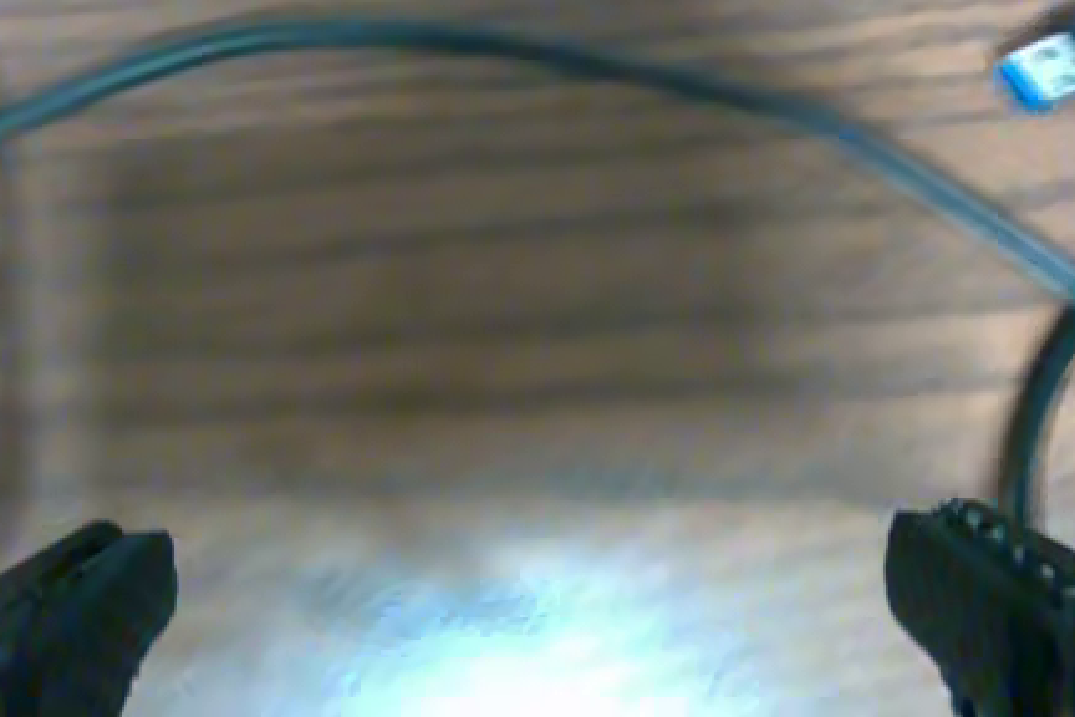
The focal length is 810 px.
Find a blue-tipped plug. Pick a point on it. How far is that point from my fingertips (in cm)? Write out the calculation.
Where the fingertips would meet: pixel (520, 556), depth ≈ 9.5 cm
Blue-tipped plug: pixel (1071, 63), depth ≈ 14.4 cm
Forward = object depth − fingertip depth = 14.4 − 9.5 = 4.9 cm
Right of the fingertips ≈ 9.9 cm
Down from the fingertips ≈ -7.1 cm
Straight-line distance = √(forward² + right² + down²) = √(4.9² + 9.9² + (-7.1)²) = 13.1 cm
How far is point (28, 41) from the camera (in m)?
0.13
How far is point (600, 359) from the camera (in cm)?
13.5
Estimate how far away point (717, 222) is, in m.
0.14
